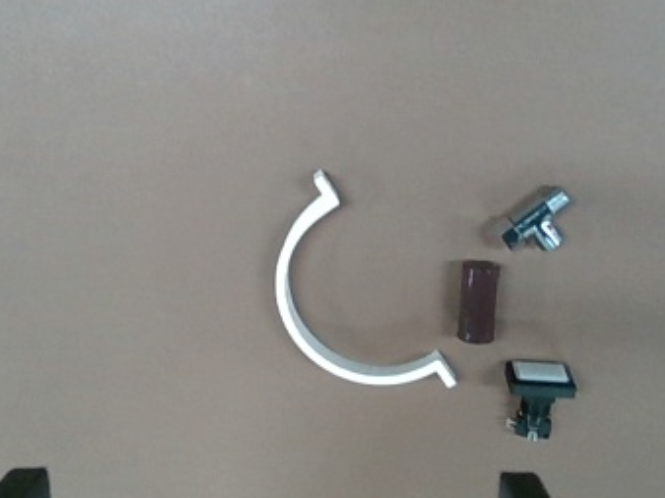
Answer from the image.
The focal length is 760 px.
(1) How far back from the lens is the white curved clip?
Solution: 60.9cm
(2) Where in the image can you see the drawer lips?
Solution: No drawer lips in view, so I can't say.
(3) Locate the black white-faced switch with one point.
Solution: x=540, y=387
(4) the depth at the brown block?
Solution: 59.2cm
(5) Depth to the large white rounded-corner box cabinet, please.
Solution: No large white rounded-corner box cabinet in view, so I can't say.
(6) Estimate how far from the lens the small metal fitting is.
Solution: 57.6cm
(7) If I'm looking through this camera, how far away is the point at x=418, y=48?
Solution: 57.1cm
